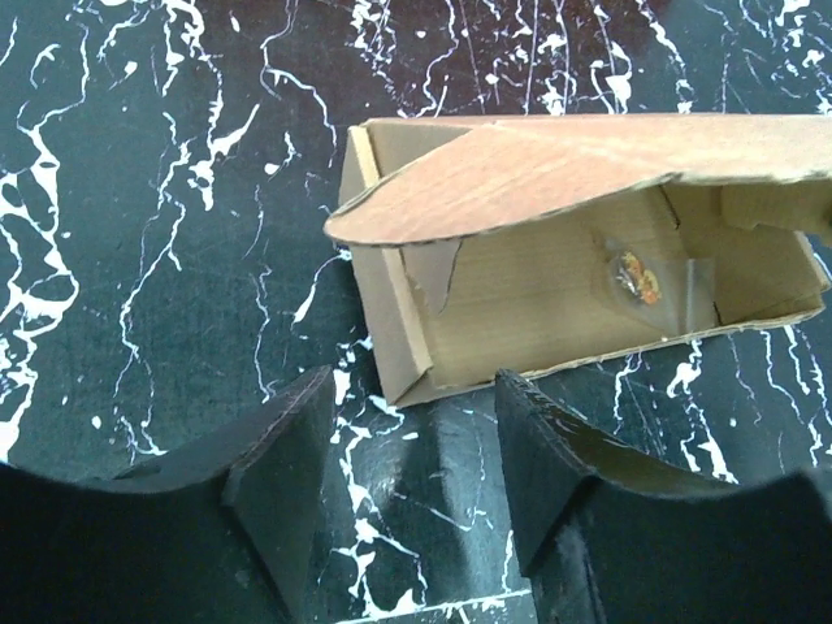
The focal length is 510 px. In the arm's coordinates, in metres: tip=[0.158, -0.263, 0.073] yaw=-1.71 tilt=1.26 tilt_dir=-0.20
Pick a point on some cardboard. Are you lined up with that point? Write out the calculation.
Cardboard: at (458, 311)
Going straight down, the gripper lands at: (396, 405)
Error right in the image: about 0.031 m
Error up in the image: about 0.051 m
Image right, in the arm's axes = (cos(yaw), sin(yaw)) = (cos(-1.71), sin(-1.71)) = (-0.139, -0.990)
Image up, in the arm's axes = (-sin(yaw), cos(yaw)) = (0.990, -0.139)
Move = error right * image right + error up * image up = 0.031 * (-0.139, -0.990) + 0.051 * (0.990, -0.139) = (0.046, -0.038) m
Target = tip + move = (0.158, -0.263) + (0.046, -0.038) = (0.204, -0.301) m
Length of the move = sqrt(0.046^2 + (-0.038)^2) = 0.060 m
Lined up (within 0.02 m)? 0.060 >= 0.02, so no
